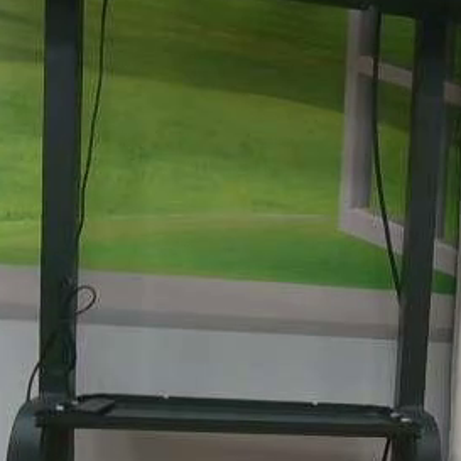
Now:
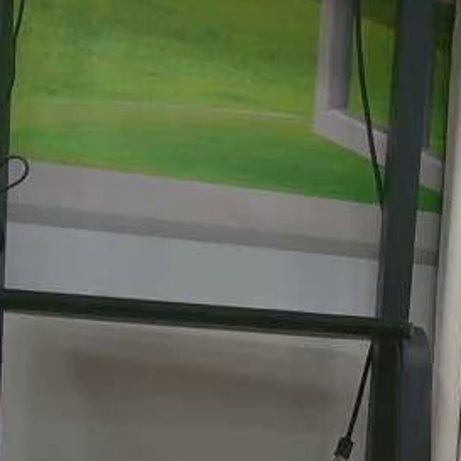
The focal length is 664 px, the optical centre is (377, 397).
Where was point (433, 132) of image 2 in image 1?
[446, 221]
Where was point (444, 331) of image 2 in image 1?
[458, 410]
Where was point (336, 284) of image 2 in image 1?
[362, 363]
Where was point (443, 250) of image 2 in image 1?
[456, 330]
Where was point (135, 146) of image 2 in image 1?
[183, 252]
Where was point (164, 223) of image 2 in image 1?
[209, 318]
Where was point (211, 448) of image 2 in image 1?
out of view
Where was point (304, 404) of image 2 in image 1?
out of view
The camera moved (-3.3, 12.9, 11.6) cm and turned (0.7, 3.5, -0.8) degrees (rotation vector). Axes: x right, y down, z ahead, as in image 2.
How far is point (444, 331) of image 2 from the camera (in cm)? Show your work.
Match in image 1: (458, 410)
Lens distortion: small
Corrected for the turn = (458, 410) rotated by (-0.7, -3.5, 0.8) degrees = (417, 419)
Parallax in y = 419 - 331 = 88 px
Pixels from centre = 419 - 397 = 22 px
Depth = (focal length * move down - pixels from centre * move ahead) / parallax = (664 * 12.9 - 22 * 11.6) / 88 = (8565.6 - 255.2) / 88 = 8310.4 / 88 = 94.4 cm
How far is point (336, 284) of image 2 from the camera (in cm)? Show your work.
Match in image 1: (362, 363)
Lens distortion: small
Corrected for the turn = (362, 363) rotated by (-0.7, -3.5, 0.8) degrees = (322, 371)
Parallax in y = 371 - 284 = 87 px
Pixels from centre = 371 - 397 = -26 px
Depth = (focal length * move down - pixels from centre * move ahead) / parallax = (664 * 12.9 - (-26) * 11.6) / 87 = (8565.6 - (-301.6)) / 87 = 8867.2 / 87 = 101.9 cm
